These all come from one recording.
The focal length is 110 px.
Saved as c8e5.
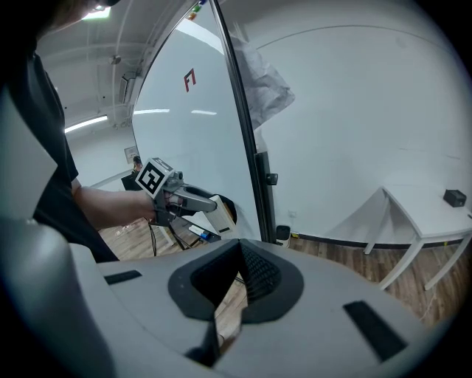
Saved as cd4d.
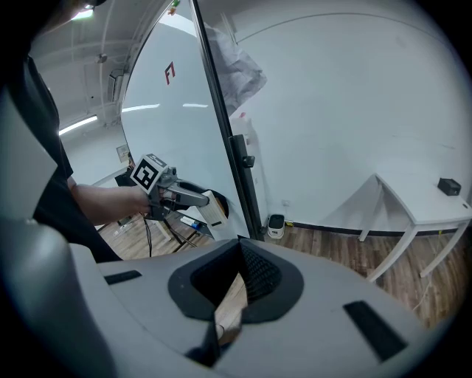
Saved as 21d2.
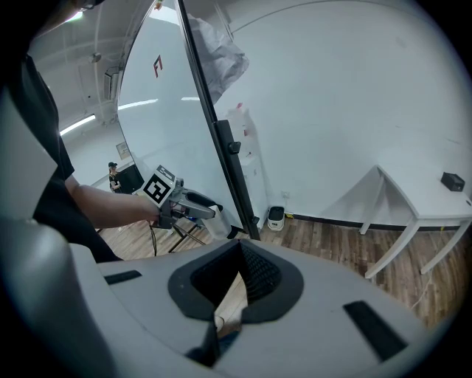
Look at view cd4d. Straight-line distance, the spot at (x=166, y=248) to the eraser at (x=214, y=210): 180.0 cm.
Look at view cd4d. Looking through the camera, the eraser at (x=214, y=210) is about 28.5 cm away.
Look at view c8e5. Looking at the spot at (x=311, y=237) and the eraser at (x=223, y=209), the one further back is the spot at (x=311, y=237).
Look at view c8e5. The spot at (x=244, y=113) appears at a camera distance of 19.6 cm.
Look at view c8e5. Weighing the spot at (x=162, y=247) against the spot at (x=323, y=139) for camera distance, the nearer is the spot at (x=323, y=139).
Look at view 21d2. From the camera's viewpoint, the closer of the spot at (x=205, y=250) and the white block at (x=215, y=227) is the spot at (x=205, y=250).
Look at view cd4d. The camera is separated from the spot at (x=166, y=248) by 144.2 cm.
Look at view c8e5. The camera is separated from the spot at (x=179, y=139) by 35.9 cm.
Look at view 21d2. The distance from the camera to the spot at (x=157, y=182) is 21.7 cm.
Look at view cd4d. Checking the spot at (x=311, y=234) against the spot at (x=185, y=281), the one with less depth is the spot at (x=185, y=281).
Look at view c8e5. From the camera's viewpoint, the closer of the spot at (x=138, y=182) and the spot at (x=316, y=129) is the spot at (x=138, y=182).
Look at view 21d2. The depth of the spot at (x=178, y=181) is 28.3 cm.
